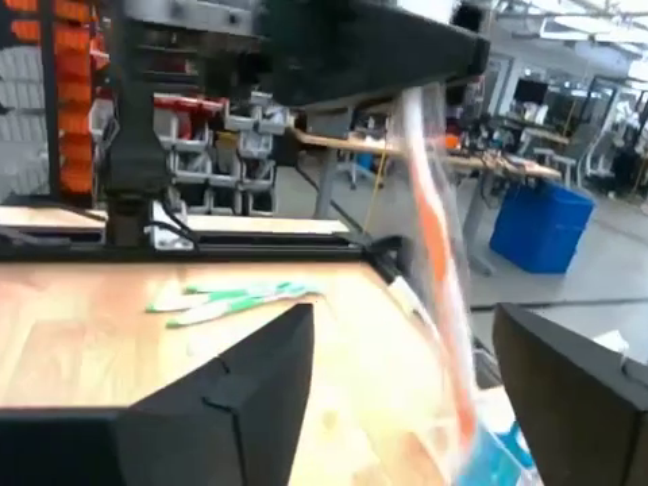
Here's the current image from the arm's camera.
- the spot at (583, 294) vs the spot at (142, 30) closest: the spot at (142, 30)
- farther item, the spot at (500, 266) vs the spot at (245, 377): the spot at (500, 266)
- the spot at (594, 74) z distance from camera: 5.0 m
- point-to-point distance the spot at (313, 34)–the spot at (523, 200): 3.3 m
- depth reading for the spot at (523, 200): 3.1 m
